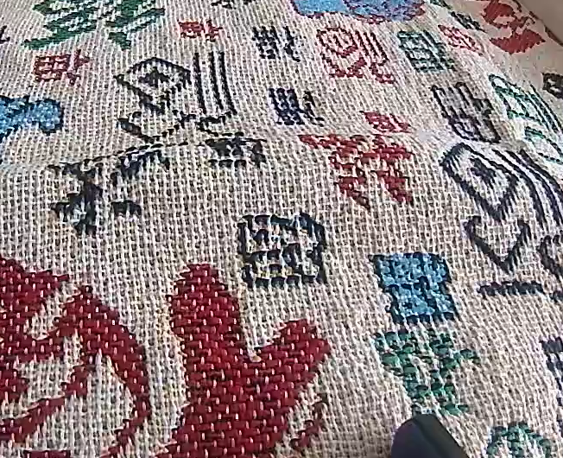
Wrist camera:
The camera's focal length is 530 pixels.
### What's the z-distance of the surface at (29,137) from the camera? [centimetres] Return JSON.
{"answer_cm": 16.1}

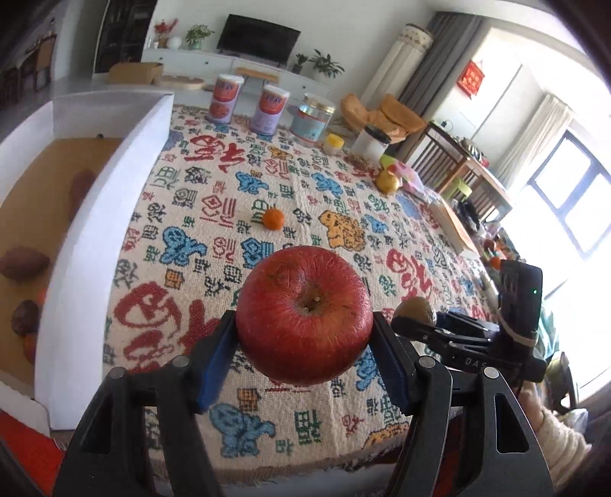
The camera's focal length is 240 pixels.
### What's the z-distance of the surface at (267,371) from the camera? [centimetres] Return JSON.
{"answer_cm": 9.1}

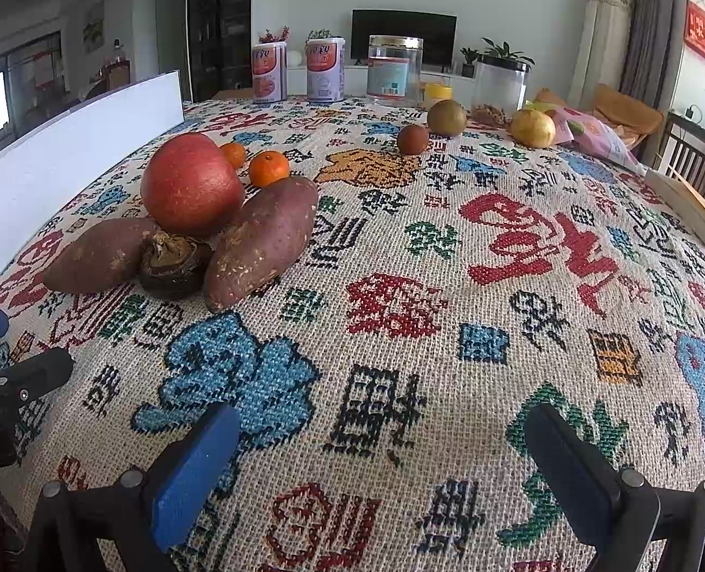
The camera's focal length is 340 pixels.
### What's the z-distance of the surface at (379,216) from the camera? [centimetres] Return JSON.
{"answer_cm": 22.2}

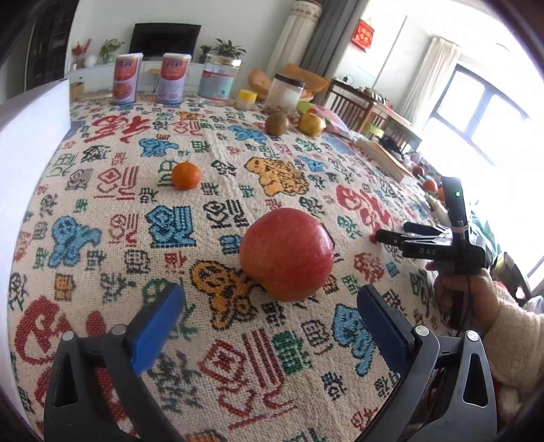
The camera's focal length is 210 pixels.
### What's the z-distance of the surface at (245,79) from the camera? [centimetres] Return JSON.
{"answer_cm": 236.1}

